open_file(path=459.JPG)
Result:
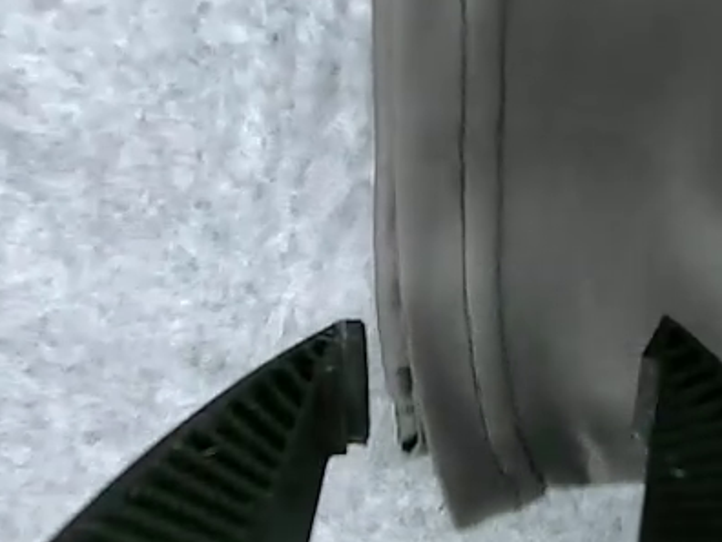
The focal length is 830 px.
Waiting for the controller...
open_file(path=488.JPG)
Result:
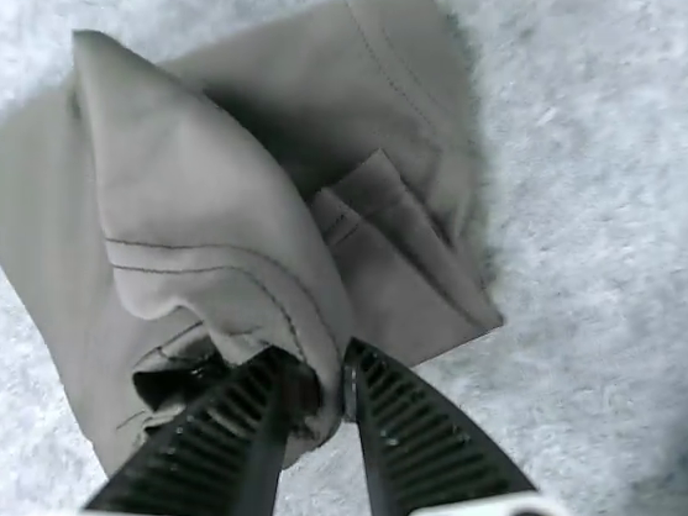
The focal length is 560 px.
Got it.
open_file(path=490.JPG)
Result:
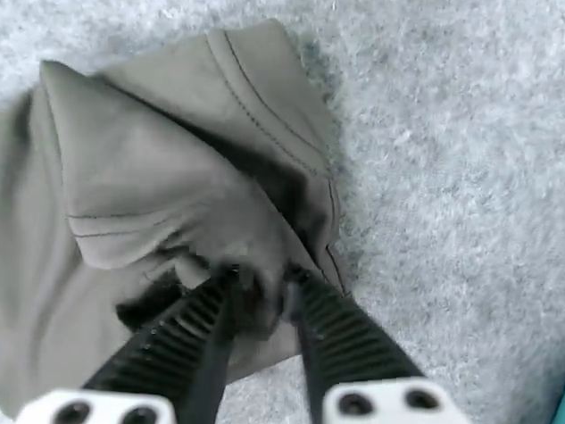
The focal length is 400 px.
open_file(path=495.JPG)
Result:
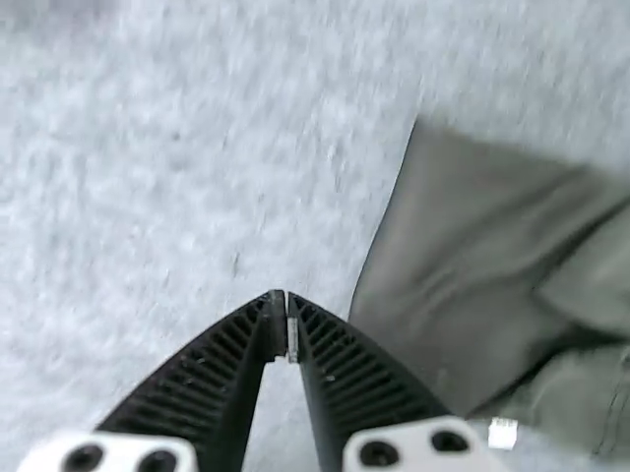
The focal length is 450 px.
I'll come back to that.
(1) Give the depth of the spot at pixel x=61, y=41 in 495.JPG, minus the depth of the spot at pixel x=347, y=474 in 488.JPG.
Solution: -0.053 metres.
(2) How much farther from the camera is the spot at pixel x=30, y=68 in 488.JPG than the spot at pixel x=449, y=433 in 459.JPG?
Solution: 0.039 metres.
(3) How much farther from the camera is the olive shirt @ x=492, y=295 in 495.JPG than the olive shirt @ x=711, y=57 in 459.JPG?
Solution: 0.104 metres.
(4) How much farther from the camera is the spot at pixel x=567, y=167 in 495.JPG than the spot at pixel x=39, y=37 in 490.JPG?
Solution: 0.064 metres.
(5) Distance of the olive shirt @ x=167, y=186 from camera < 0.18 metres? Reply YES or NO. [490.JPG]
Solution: YES.
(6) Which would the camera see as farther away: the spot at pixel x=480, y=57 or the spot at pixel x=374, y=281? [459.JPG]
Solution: The spot at pixel x=374, y=281.
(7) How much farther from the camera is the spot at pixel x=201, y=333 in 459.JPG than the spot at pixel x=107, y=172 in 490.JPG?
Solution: 0.037 metres.
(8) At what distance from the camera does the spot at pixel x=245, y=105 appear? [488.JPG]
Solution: About 0.200 metres.
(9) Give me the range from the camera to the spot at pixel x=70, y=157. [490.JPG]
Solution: About 0.134 metres.
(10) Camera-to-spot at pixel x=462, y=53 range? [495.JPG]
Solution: About 0.202 metres.
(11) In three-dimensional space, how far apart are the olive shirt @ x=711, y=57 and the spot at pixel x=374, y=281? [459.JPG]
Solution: About 0.074 metres.
